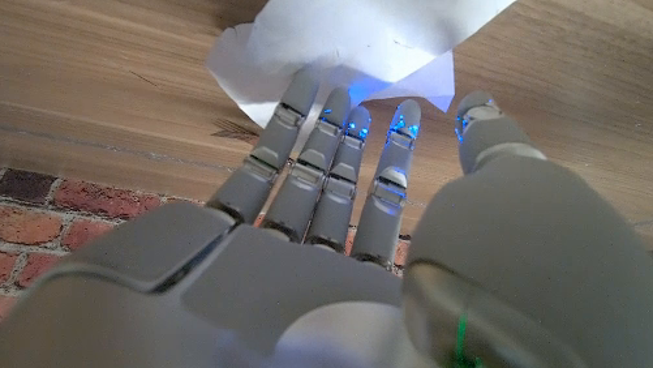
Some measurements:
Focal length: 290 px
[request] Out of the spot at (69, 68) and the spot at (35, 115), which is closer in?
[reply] spot at (69, 68)
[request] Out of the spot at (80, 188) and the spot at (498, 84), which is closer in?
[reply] spot at (498, 84)
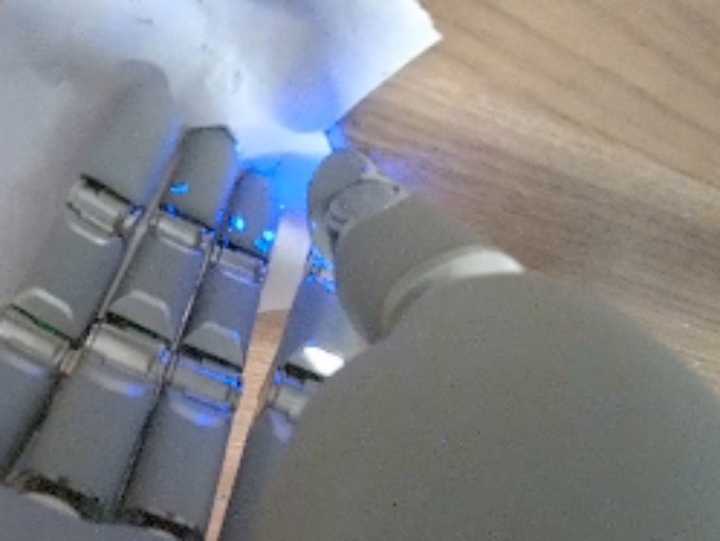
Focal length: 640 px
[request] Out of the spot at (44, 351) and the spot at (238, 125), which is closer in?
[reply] spot at (44, 351)
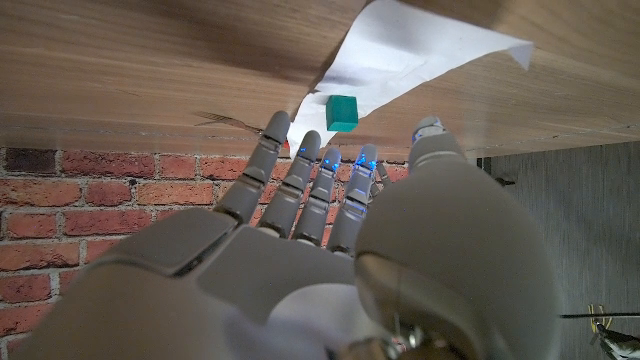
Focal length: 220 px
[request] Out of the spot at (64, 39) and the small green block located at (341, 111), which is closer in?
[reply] spot at (64, 39)
